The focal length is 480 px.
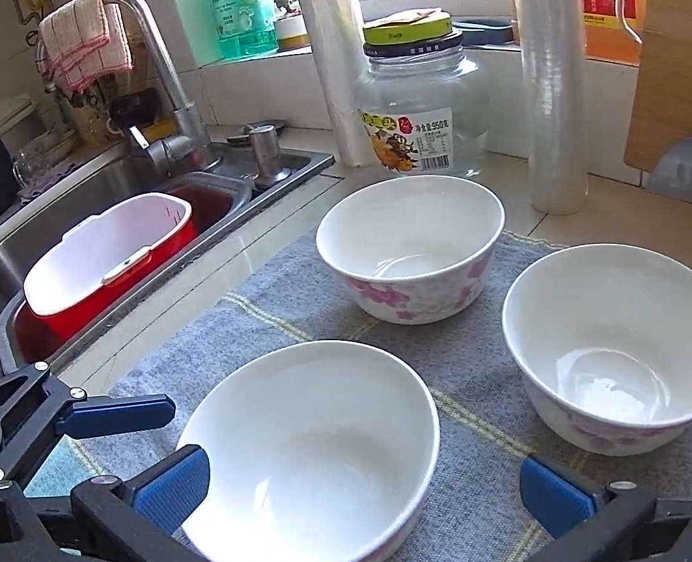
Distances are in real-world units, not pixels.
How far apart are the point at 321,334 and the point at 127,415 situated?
0.132 meters

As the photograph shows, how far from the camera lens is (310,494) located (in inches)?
7.00

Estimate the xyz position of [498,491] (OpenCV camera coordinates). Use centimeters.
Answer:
(6.6, 9.0, 18.8)

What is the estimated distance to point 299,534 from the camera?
6.45 inches

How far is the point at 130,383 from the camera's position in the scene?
0.293 metres

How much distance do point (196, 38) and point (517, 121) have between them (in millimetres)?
539

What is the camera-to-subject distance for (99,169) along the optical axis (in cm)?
86.1

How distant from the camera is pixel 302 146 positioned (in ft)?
1.896

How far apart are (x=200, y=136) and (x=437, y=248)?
41.1cm

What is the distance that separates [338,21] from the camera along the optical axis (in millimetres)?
404

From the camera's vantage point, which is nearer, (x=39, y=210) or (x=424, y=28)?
(x=424, y=28)

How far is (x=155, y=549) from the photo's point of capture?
0.060 m

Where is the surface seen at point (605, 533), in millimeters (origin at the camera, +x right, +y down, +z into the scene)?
(42, 40, 62)

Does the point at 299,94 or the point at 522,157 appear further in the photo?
the point at 299,94

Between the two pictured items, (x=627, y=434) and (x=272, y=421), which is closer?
(x=627, y=434)

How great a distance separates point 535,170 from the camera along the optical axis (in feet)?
1.123

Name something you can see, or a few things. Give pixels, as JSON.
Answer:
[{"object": "grey cloth", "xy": [512, 481]}]

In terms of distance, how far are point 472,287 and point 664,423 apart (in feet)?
0.437
